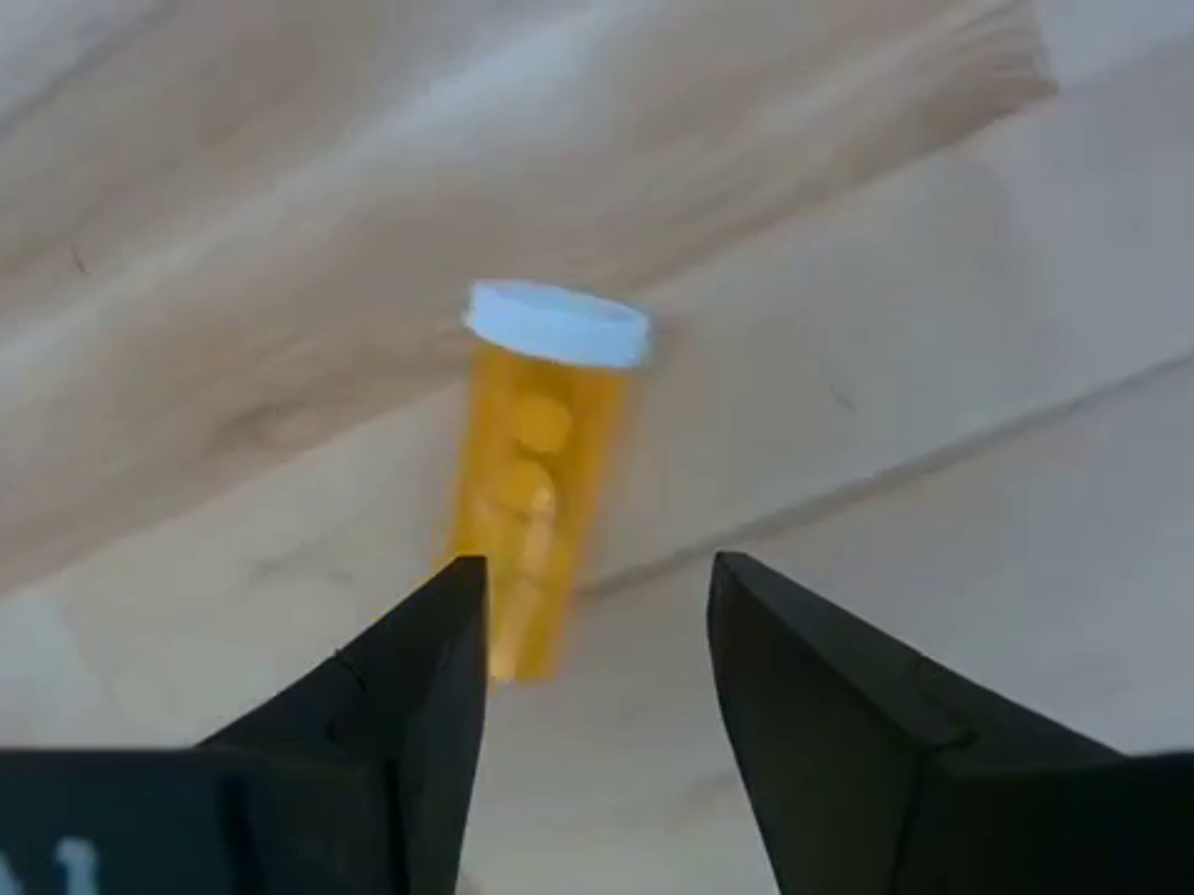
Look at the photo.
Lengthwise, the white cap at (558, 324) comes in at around 31 millimetres.
